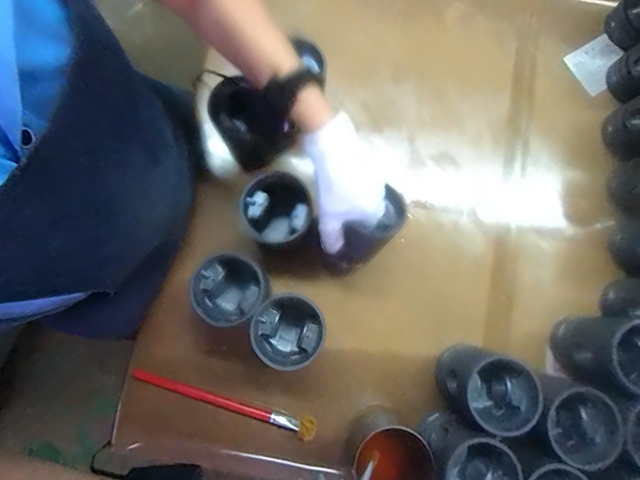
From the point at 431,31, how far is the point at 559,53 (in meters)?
0.241

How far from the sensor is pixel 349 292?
543 mm

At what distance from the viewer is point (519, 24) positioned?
64.4cm

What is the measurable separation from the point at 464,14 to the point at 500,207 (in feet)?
1.236

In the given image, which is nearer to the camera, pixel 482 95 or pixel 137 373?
pixel 137 373

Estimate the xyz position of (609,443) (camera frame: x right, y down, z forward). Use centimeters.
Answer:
(34.4, 24.1, 40.8)

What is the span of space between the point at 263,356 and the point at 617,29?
0.830m

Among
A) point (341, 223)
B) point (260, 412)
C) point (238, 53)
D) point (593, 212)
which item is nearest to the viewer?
point (238, 53)

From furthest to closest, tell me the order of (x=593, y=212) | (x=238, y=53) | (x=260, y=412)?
(x=593, y=212) → (x=260, y=412) → (x=238, y=53)

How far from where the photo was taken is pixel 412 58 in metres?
0.617

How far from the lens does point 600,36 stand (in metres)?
0.639

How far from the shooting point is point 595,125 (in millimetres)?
597

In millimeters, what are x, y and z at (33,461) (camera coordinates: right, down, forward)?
(-264, 204, 316)

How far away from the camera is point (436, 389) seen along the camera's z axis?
1.680ft

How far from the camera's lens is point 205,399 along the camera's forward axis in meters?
0.494

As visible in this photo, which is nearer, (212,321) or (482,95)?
(212,321)

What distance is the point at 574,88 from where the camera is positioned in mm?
622

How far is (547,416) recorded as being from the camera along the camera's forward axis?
1.382ft

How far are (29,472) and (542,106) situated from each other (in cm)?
85.3

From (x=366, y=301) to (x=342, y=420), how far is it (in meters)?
0.182

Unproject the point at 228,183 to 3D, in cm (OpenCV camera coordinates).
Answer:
(-14.9, -9.2, 55.9)

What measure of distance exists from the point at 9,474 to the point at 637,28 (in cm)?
104.2

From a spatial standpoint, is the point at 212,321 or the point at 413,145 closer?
the point at 212,321
